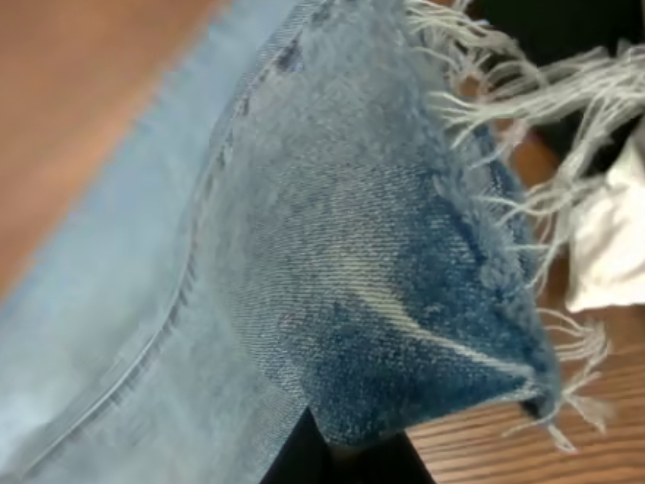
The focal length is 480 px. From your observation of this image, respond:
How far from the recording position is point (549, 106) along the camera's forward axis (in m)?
0.239

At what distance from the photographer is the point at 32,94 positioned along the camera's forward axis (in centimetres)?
38.9

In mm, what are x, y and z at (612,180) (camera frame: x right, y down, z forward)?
(146, -31, 230)

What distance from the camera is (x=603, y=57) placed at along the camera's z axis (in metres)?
0.220

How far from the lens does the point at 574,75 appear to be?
22.9 centimetres

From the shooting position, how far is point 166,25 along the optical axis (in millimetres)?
329

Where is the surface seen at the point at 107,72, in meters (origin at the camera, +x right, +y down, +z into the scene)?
(-0.158, -0.125, 0.356)

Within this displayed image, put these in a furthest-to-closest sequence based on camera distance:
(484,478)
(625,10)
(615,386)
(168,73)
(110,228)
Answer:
(110,228)
(168,73)
(484,478)
(615,386)
(625,10)

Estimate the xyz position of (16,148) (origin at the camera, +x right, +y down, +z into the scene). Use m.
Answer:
(-0.257, -0.079, 0.409)

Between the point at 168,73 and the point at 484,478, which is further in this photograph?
the point at 168,73

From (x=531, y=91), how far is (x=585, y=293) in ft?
0.365

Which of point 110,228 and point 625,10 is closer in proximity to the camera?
point 625,10

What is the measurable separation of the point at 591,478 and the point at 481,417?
7.1 cm

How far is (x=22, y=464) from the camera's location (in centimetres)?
49.2

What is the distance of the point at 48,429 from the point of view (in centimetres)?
46.6

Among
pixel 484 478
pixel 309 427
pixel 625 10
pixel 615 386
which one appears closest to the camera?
pixel 309 427

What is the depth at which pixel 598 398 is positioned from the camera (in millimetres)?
264

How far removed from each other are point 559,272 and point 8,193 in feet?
1.455

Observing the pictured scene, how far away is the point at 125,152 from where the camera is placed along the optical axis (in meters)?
0.365

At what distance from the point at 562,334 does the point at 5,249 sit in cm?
46.2

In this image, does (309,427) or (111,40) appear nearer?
(309,427)

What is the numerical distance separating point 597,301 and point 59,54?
0.411 metres
